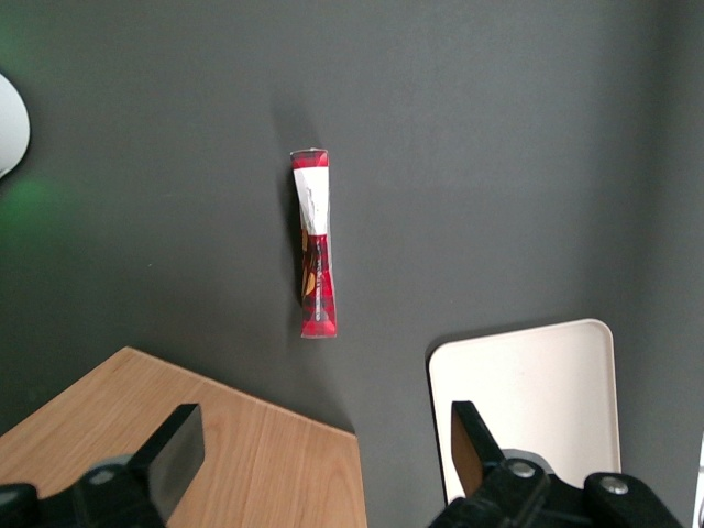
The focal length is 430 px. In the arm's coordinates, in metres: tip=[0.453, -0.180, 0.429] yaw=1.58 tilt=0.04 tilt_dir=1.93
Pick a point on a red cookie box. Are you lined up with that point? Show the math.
Red cookie box: at (315, 255)
Spot straight below the gripper: (333, 261)
Error right in the image ≈ -0.020 m
Error up in the image ≈ 0.021 m
Image right, in the arm's axes = (cos(yaw), sin(yaw)) = (cos(1.58), sin(1.58)) = (-0.009, 1.000)
Image up, in the arm's axes = (-sin(yaw), cos(yaw)) = (-1.000, -0.009)
Move = error right × image right + error up × image up = -0.020 × (-0.009, 1.000) + 0.021 × (-1.000, -0.009) = (-0.021, -0.020) m
Goal = tip + move = (0.453, -0.180) + (-0.021, -0.020) = (0.432, -0.200) m
Distance to move = √((-0.021)² + (-0.020)²) = 0.029 m
Lined up (within 0.02 m)? 0.029 ≥ 0.02, so no
